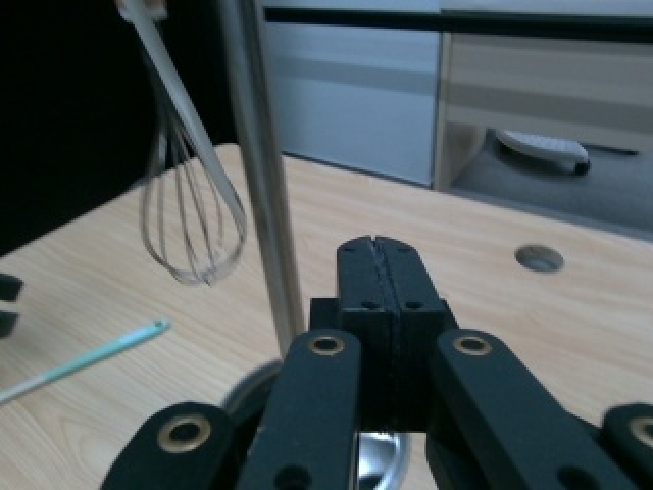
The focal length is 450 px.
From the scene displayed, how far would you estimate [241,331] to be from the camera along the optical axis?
1.356 feet

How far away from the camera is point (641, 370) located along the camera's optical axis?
34.5 centimetres

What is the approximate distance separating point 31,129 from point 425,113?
1.228m

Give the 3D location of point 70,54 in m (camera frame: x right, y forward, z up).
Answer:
(-0.766, 1.335, 0.572)

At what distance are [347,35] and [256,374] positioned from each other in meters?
1.438

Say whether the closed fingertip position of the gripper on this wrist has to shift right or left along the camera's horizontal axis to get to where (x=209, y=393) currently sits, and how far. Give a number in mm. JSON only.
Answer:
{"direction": "left", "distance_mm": 106}

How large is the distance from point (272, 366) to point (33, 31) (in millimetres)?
1347

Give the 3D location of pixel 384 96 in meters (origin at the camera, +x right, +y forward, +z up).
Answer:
(0.208, 1.571, 0.526)

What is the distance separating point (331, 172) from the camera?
2.198 feet

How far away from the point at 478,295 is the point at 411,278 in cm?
36.4

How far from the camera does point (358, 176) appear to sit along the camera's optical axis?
2.136 ft

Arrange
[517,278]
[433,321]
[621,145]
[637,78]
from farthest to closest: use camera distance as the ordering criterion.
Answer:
[621,145]
[637,78]
[517,278]
[433,321]

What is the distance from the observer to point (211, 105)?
1.594 m

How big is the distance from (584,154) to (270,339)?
1753mm

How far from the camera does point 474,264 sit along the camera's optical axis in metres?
0.467

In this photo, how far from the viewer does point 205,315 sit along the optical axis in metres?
0.436

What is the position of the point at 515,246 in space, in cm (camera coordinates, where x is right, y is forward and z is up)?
(21.0, 48.8, -0.1)

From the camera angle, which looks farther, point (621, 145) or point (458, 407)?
point (621, 145)

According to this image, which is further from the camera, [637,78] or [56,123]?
[56,123]

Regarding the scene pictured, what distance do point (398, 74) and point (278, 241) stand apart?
1427mm

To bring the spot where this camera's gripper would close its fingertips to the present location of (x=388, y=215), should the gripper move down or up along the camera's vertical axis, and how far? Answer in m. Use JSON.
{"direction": "up", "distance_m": 0.044}

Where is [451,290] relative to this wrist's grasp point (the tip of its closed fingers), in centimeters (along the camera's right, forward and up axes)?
(11.3, 32.5, -3.9)

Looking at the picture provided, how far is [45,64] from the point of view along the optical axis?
1288 mm

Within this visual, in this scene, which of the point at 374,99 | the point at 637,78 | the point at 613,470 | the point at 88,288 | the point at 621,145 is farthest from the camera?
the point at 374,99

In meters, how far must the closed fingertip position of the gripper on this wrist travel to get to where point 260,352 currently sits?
0.301

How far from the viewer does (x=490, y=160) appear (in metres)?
1.931

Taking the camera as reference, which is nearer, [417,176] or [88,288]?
[88,288]
